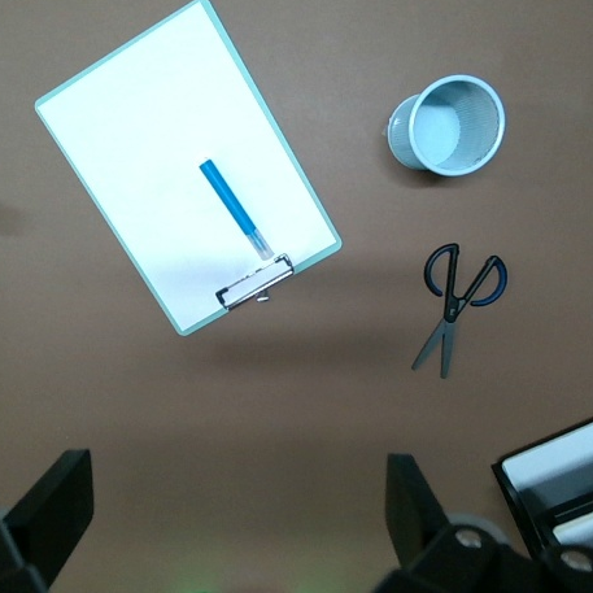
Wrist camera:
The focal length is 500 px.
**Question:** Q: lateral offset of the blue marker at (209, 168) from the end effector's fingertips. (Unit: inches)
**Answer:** 2.3 inches to the left, approximately.

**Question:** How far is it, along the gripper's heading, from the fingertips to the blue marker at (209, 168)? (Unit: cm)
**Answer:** Around 40.5 centimeters forward.

